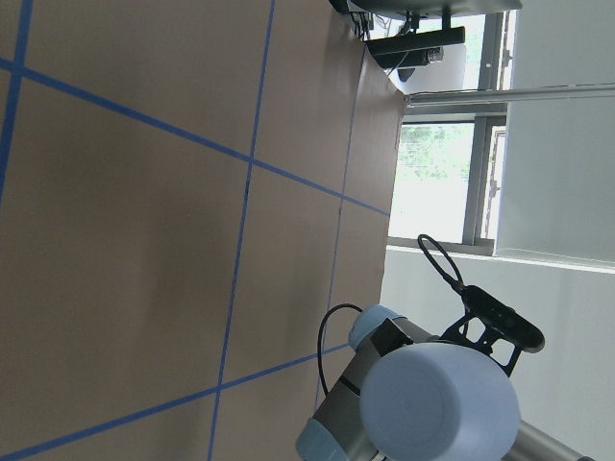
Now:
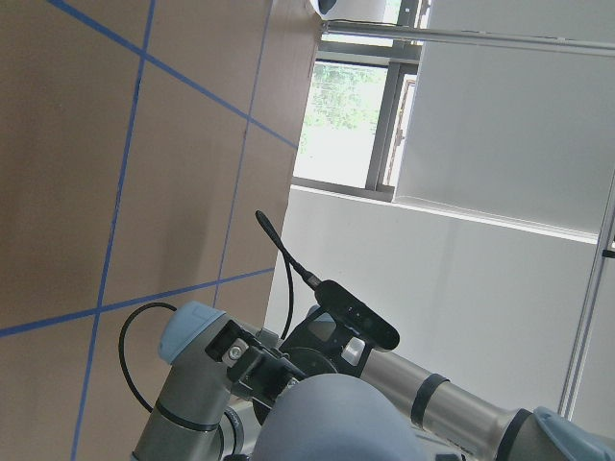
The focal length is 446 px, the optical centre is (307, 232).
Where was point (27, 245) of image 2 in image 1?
[164, 335]
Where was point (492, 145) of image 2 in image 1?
[599, 189]
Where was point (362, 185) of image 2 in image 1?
[459, 240]
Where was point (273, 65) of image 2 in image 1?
[361, 145]
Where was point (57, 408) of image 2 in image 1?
out of view
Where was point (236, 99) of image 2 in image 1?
[330, 181]
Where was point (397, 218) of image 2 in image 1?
[500, 273]
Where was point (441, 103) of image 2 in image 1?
[536, 151]
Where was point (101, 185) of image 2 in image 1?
[220, 276]
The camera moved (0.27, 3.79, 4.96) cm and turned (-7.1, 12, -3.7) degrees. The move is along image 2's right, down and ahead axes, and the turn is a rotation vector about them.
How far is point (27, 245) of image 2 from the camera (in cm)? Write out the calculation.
In image 1: (164, 335)
Lens distortion: small
Corrected for the turn = (164, 335) rotated by (7.1, -12, 3.7) degrees = (51, 272)
Disparity in y = 272 - 245 = 27 px
Pixels from centre = 272 - 232 = 40 px
Depth = (focal length · move down - pixels from centre · move ahead) / disparity = (446 · 3.79 - 40 · 4.96) / 27 = (1690.34 - 198.4) / 27 = 1491.94 / 27 = 55.3 cm
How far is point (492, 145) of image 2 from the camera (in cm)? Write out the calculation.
In image 1: (599, 189)
Lens distortion: small
Corrected for the turn = (599, 189) rotated by (7.1, -12, 3.7) degrees = (487, 154)
Disparity in y = 154 - 145 = 9 px, too small to triangulate
Depth ≈ 235.7 cm
